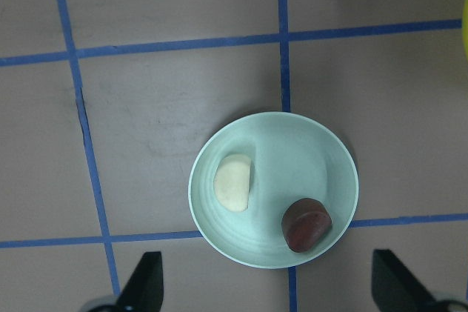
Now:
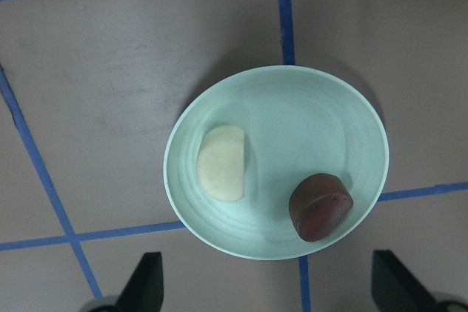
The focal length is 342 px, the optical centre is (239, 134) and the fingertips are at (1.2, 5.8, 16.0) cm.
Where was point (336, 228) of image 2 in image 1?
[318, 242]
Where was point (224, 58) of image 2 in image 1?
[240, 105]
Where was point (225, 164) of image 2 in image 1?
[235, 180]
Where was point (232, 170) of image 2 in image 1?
[240, 185]
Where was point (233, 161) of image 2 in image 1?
[241, 178]
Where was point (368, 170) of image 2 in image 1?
[344, 198]
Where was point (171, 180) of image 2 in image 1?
[193, 193]
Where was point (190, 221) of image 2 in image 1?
[204, 228]
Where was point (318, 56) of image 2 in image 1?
[308, 110]
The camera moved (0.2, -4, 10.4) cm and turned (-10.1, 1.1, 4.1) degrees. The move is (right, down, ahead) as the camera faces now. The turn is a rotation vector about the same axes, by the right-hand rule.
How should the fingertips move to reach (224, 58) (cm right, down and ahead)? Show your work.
Match in image 1: (240, 105)
Lens distortion: small
Without the rotation = (240, 105) rotated by (10.1, -1.1, -4.1) degrees = (229, 43)
Disparity in y = 43 - 58 = -15 px
Pixels from centre = 43 - 134 = -91 px
Depth = (focal length * move down - pixels from centre * move ahead) / disparity = (342 * (-4) - (-91) * 10.4) / (-15) = (-1368 - (-946.4)) / (-15) = -421.6 / (-15) = 28.1 cm
Right of the camera = (x - centre x) * depth / focal length = (224 - 239) * 28.1 / 342 = -1.2 cm
Down from the camera = (y - centre y) * depth / focal length = (58 - 134) * 28.1 / 342 = -6.2 cm
Offset = (right, down, depth) - fingertips = (-1.2, -6.2, 28.1) - (1.2, 5.8, 16.0) = (-2.4, -12.0, 12.1) cm
Between the fingers? no
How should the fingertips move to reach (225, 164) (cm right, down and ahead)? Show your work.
Match in image 1: (235, 180)
Lens distortion: small
Without the rotation = (235, 180) rotated by (10.1, -1.1, -4.1) degrees = (230, 120)
Disparity in y = 120 - 164 = -44 px
Pixels from centre = 120 - 134 = -14 px
Depth = (focal length * move down - pixels from centre * move ahead) / disparity = (342 * (-4) - (-14) * 10.4) / (-44) = (-1368 - (-145.6)) / (-44) = -1222.4 / (-44) = 27.8 cm
Right of the camera = (x - centre x) * depth / focal length = (225 - 239) * 27.8 / 342 = -1.1 cm
Down from the camera = (y - centre y) * depth / focal length = (164 - 134) * 27.8 / 342 = 2.4 cm
Offset = (right, down, depth) - fingertips = (-1.1, 2.4, 27.8) - (1.2, 5.8, 16.0) = (-2.3, -3.4, 11.8) cm
Between the fingers? no
